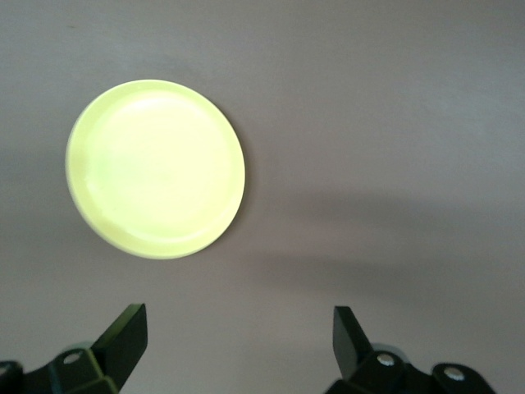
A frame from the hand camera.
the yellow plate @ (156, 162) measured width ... 186 mm.
